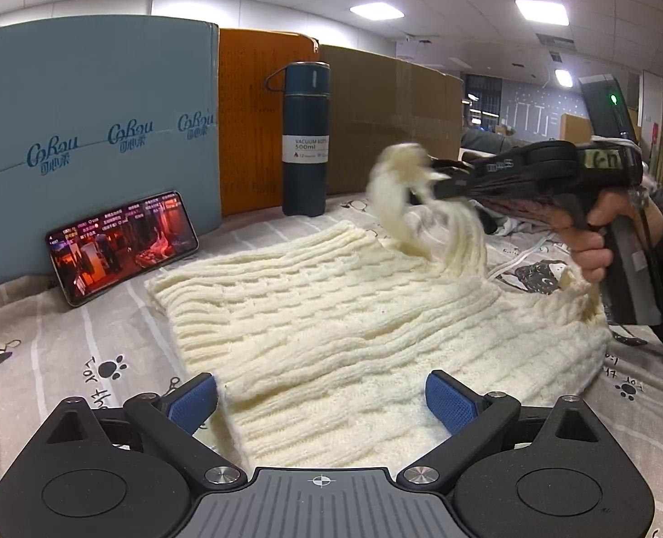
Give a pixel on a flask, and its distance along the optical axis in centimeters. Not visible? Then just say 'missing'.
<305, 140>, 43 cm
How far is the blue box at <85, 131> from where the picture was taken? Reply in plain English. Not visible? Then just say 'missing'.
Estimated at 23 cm.
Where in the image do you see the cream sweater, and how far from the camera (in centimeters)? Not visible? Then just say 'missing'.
<345, 317>, 22 cm
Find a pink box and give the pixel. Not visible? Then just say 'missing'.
missing
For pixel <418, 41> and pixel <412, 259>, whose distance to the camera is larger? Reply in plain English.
I think pixel <418, 41>.
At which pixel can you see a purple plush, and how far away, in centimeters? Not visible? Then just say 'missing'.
missing
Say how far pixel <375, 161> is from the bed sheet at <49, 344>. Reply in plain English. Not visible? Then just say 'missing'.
Just about 59 cm.
